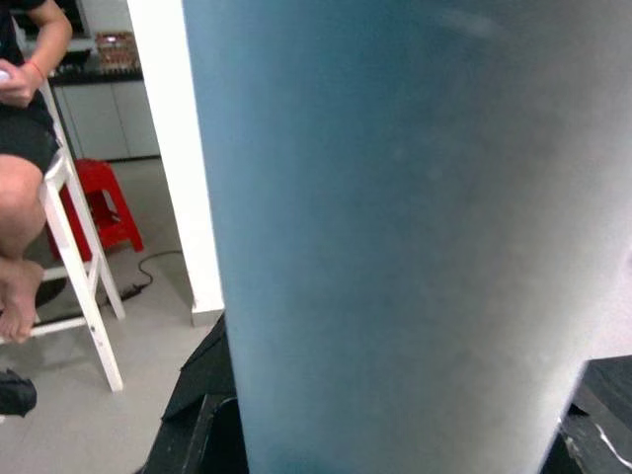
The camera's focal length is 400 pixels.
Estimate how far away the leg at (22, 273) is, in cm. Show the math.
Physical span ≈ 38.9 cm
Endpoints: (22, 159), (22, 341)
Span in the image = 341 - 159 = 182 px
Depth = focal length × physical span / span in the image = 400 × 38.9 / 182 = 85.5 cm
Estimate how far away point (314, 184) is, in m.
0.048
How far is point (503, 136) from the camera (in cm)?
4.3
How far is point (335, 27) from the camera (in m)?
0.042
